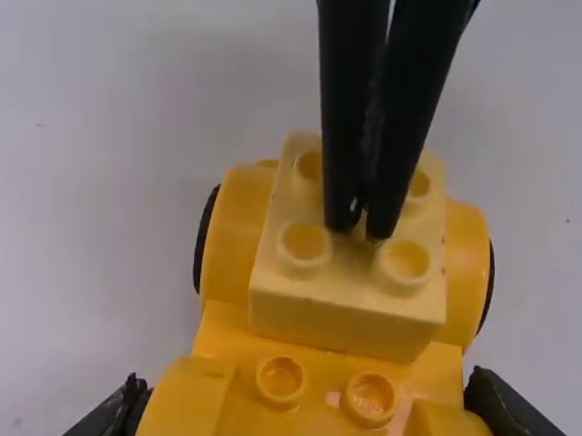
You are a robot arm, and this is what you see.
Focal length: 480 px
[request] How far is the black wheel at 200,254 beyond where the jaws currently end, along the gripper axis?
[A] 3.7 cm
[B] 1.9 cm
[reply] [B]
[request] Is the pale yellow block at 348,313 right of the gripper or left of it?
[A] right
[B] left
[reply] [A]
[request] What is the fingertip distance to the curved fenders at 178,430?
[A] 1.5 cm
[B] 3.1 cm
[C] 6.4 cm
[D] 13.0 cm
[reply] [B]
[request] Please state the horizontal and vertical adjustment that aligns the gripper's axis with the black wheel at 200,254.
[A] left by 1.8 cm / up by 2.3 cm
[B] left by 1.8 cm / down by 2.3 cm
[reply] [A]
